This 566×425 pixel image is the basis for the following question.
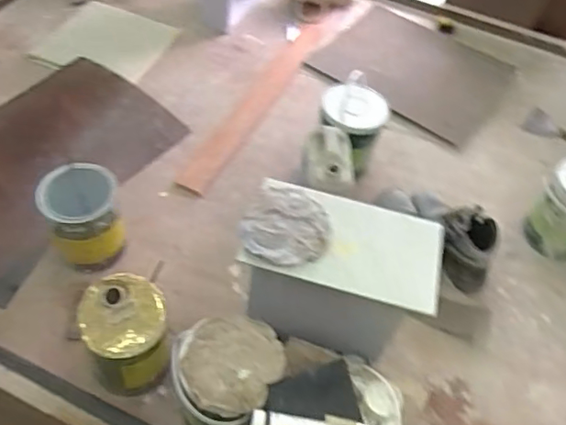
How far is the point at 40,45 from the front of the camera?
179.9cm

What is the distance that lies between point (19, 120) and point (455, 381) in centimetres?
133.4

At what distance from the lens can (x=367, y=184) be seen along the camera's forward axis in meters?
1.62

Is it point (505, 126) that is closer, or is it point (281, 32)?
point (505, 126)

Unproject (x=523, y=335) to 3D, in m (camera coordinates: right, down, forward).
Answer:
(0.567, 0.289, 1.370)

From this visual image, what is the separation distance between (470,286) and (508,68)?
947 mm

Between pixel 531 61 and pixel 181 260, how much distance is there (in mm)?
1441

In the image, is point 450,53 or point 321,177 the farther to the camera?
point 450,53

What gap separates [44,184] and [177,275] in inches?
14.36

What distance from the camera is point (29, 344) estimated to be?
121.4 cm

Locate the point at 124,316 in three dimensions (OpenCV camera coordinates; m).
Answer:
(-0.293, 0.191, 1.050)

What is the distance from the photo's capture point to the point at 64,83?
167.8cm

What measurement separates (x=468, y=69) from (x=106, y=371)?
1512mm

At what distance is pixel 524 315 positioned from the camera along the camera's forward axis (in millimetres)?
1407

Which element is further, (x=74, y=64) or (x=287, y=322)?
(x=74, y=64)

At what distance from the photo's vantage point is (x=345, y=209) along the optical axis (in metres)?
1.09

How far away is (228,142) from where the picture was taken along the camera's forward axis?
161.8 cm

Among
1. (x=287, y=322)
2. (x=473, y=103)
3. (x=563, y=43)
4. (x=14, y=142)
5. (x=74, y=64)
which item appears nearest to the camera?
(x=287, y=322)

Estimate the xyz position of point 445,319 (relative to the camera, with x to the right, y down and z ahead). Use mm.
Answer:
(384, 253, 1367)

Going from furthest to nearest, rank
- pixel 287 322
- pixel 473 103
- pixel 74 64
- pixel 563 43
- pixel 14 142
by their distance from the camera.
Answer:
pixel 563 43 > pixel 473 103 > pixel 74 64 > pixel 14 142 > pixel 287 322

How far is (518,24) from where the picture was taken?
2.11 meters

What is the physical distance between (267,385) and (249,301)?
370 mm

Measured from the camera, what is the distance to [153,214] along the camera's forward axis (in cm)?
146.7
